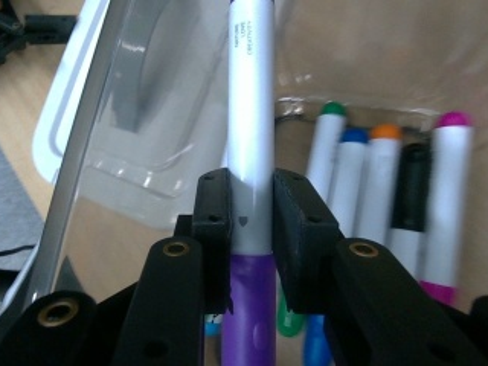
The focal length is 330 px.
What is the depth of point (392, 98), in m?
0.200
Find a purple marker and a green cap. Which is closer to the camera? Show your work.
Purple marker: at (452, 131), depth ≈ 17.1 cm
Green cap: at (333, 109), depth ≈ 19.4 cm
Comparison: 17.1 < 19.4
Answer: purple marker
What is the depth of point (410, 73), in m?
0.199
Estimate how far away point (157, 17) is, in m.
0.214
